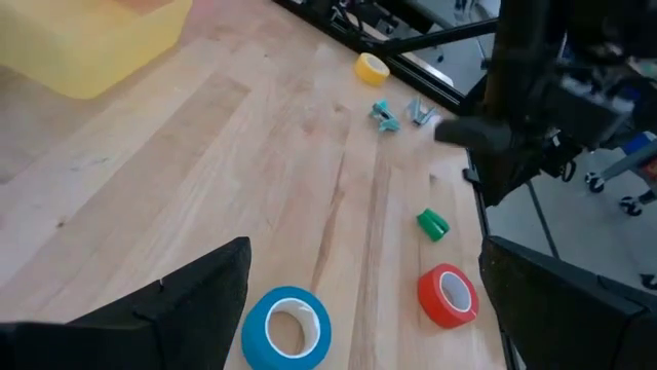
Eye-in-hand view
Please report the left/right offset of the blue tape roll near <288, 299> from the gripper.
4.2 centimetres left
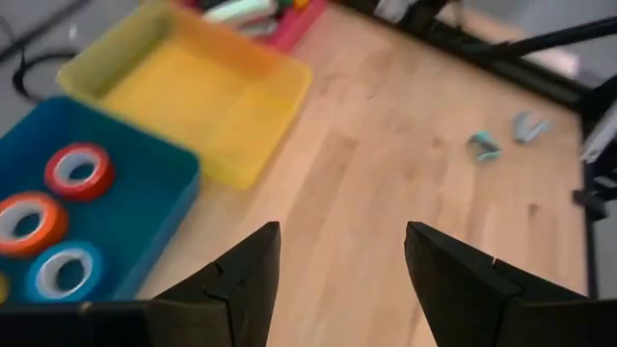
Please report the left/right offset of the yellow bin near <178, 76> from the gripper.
20.7 centimetres left
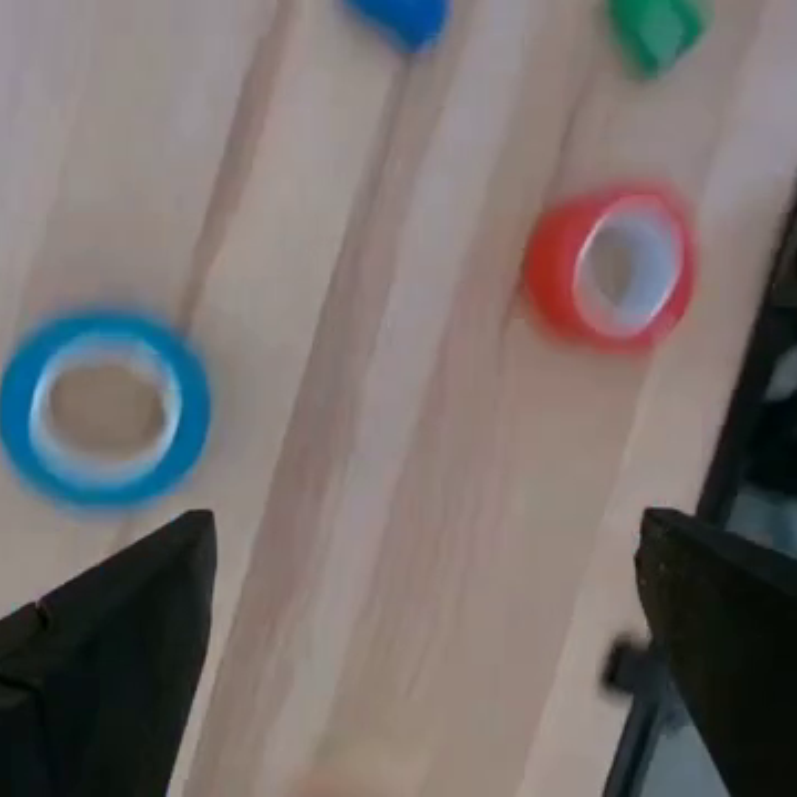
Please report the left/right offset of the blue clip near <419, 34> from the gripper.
1.1 centimetres right
